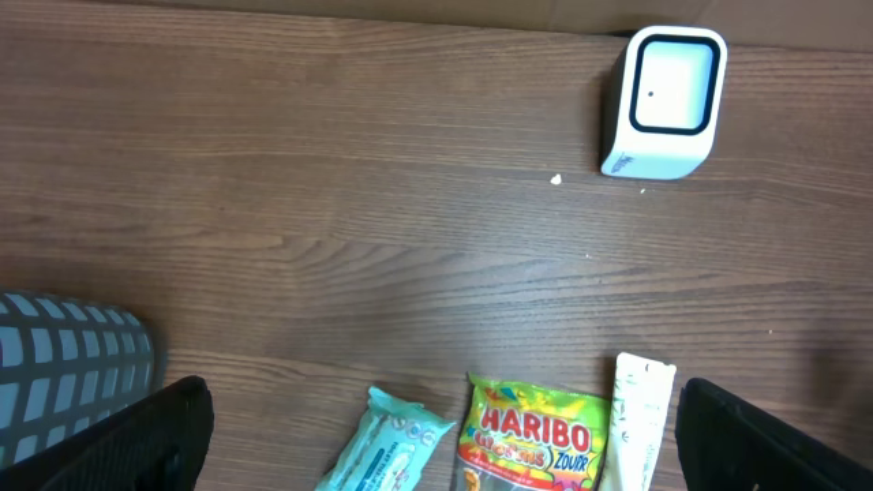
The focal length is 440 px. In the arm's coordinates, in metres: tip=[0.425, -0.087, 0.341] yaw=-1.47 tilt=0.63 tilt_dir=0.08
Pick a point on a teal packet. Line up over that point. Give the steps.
Teal packet: pixel (401, 430)
Going straight down, the gripper lands at: (432, 344)
Gap right in the image ~ -0.027 m
Gap up in the image ~ -0.074 m
Image right, in the arm's axes = (cos(yaw), sin(yaw)) = (cos(-1.47), sin(-1.47)) = (0.101, -0.995)
Image up, in the arm's axes = (-sin(yaw), cos(yaw)) = (0.995, 0.101)
Move = gap right * image right + gap up * image up = -0.027 * (0.101, -0.995) + (-0.074) * (0.995, 0.101) = (-0.076, 0.019) m
New position = tip + move = (0.425, -0.087) + (-0.076, 0.019) = (0.349, -0.068) m
Distance to move = sqrt((-0.076)**2 + 0.019**2) = 0.078 m
Lined up already (within 0.02 m)? 0.078 >= 0.02, so no
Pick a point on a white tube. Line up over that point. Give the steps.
White tube: pixel (644, 375)
Going straight down, the gripper lands at: (432, 344)
Gap right in the image ~ 0.192 m
Gap up in the image ~ -0.025 m
Image right, in the arm's axes = (cos(yaw), sin(yaw)) = (cos(-1.47), sin(-1.47)) = (0.101, -0.995)
Image up, in the arm's axes = (-sin(yaw), cos(yaw)) = (0.995, 0.101)
Move = gap right * image right + gap up * image up = 0.192 * (0.101, -0.995) + (-0.025) * (0.995, 0.101) = (-0.005, -0.194) m
New position = tip + move = (0.425, -0.087) + (-0.005, -0.194) = (0.420, -0.281) m
Distance to move = sqrt((-0.005)**2 + (-0.194)**2) = 0.194 m
Lined up already (within 0.02 m)? 0.194 >= 0.02, so no
